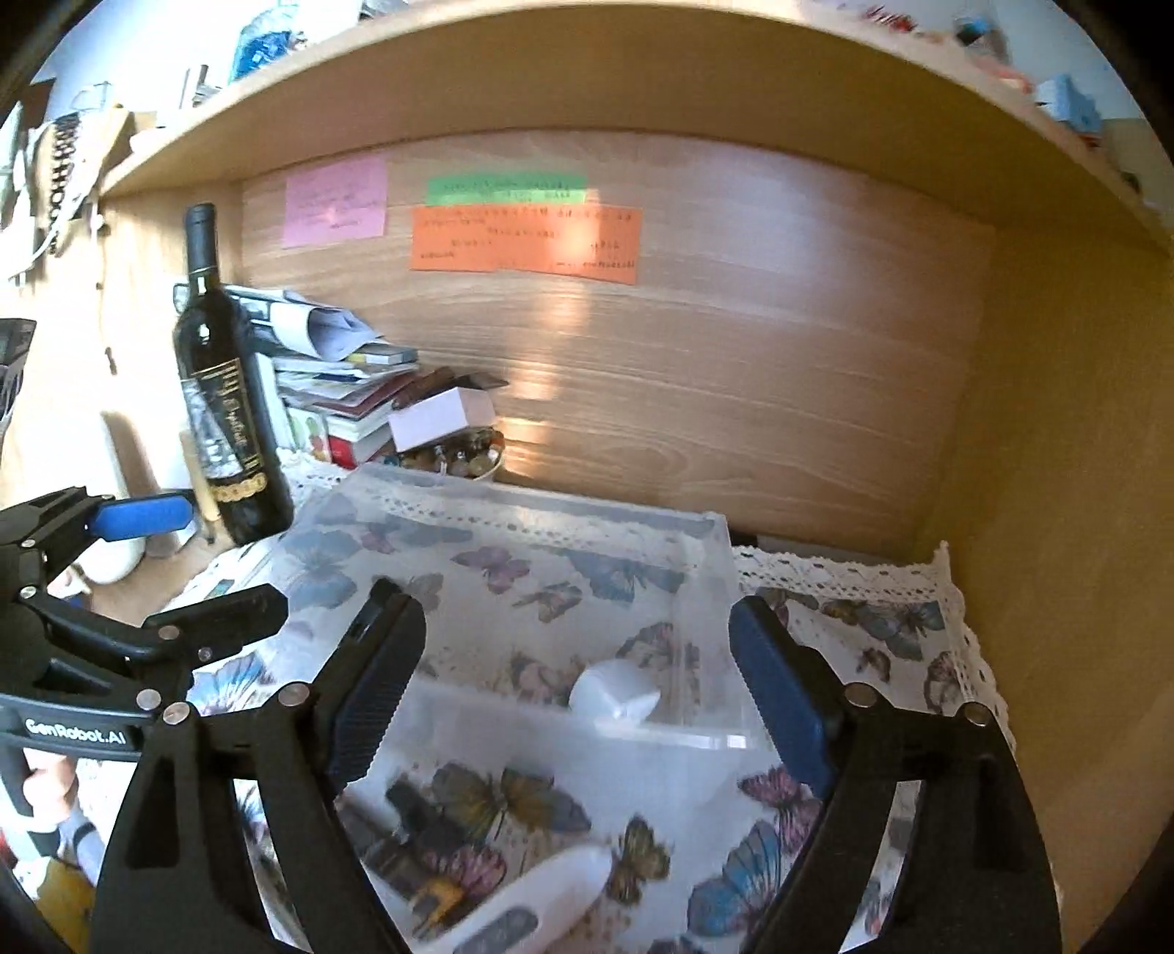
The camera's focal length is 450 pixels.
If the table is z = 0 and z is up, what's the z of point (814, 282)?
~217 millimeters
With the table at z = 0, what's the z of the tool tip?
~125 millimeters
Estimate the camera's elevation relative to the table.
~225 millimeters
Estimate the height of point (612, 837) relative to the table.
~0 millimeters
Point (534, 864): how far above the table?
~0 millimeters
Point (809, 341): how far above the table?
~168 millimeters
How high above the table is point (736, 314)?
~176 millimeters
